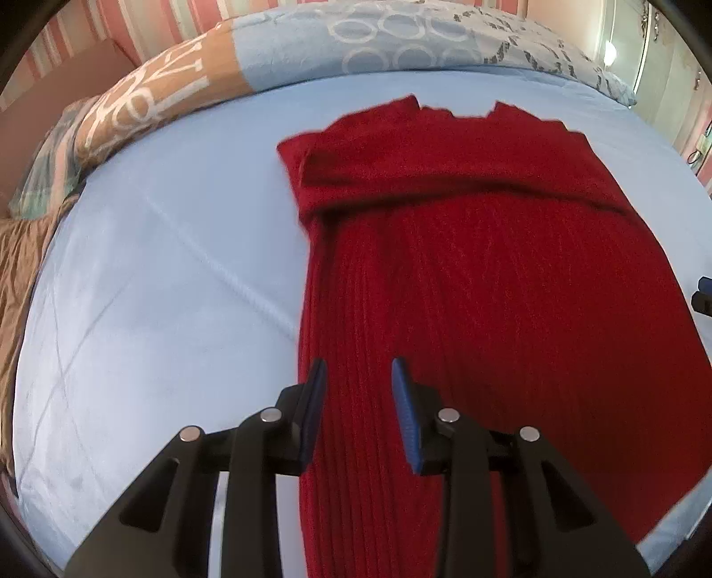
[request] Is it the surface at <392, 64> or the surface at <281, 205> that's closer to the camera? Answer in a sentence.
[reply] Comparing the surface at <392, 64> and the surface at <281, 205>, the smaller distance from the camera belongs to the surface at <281, 205>.
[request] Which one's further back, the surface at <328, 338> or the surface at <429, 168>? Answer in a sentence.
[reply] Comparing the surface at <328, 338> with the surface at <429, 168>, the object at greater depth is the surface at <429, 168>.
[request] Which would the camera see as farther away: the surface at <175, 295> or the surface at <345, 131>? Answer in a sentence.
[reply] Of the surface at <175, 295> and the surface at <345, 131>, the camera is farther from the surface at <345, 131>.
